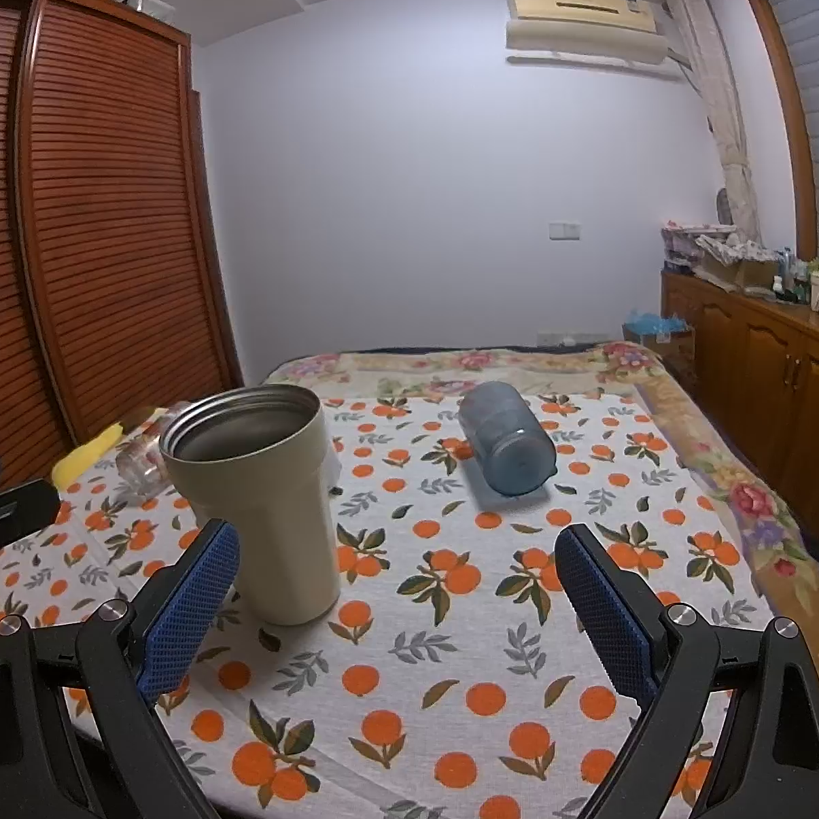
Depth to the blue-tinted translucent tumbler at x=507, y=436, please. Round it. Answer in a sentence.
The z-distance from the camera to the blue-tinted translucent tumbler at x=507, y=436 is 32 centimeters.

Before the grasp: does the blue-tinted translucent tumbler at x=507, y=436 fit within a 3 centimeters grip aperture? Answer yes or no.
no

